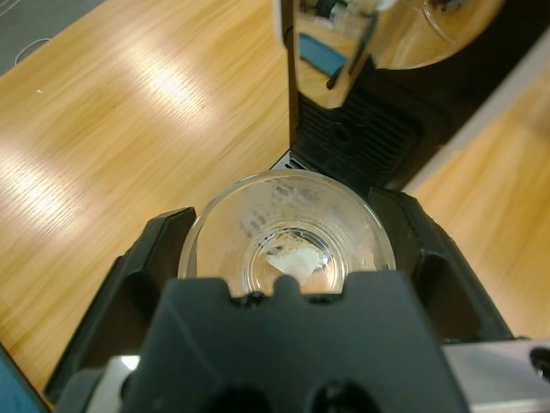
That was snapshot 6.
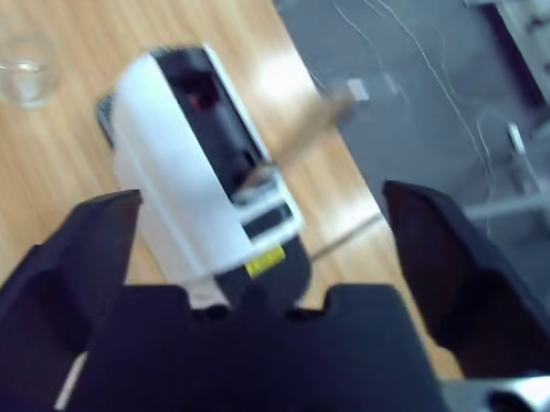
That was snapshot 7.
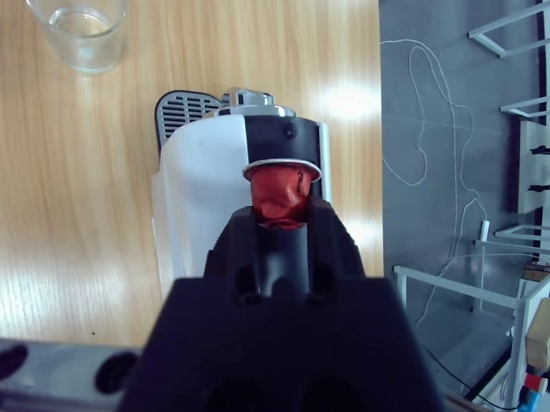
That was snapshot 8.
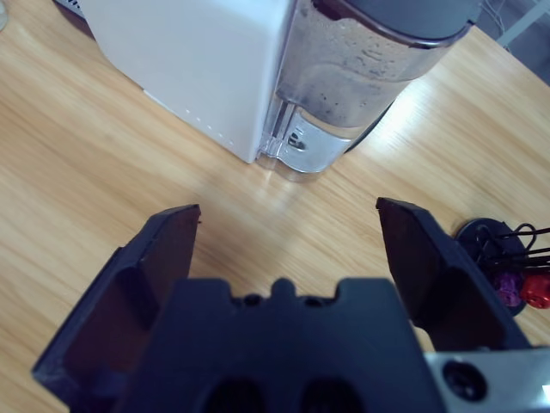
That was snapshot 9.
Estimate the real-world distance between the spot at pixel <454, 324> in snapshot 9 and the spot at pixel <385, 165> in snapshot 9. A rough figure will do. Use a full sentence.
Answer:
The actual distance between the spot at pixel <454, 324> in snapshot 9 and the spot at pixel <385, 165> in snapshot 9 is close to 0.24 metres.
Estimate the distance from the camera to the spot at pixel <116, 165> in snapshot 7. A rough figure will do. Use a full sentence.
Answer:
The spot at pixel <116, 165> in snapshot 7 appears at a camera distance of 0.39 metres.
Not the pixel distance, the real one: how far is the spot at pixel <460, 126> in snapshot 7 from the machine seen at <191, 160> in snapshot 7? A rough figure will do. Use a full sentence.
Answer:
The machine seen at <191, 160> in snapshot 7 lies at a distance from the spot at pixel <460, 126> in snapshot 7 of about 2.47 metres.
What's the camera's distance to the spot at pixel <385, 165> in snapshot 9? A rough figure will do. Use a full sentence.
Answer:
The distance between the lens and the spot at pixel <385, 165> in snapshot 9 is 0.29 metres.
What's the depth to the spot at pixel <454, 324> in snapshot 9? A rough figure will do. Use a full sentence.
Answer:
The distance between the lens and the spot at pixel <454, 324> in snapshot 9 is 0.07 metres.
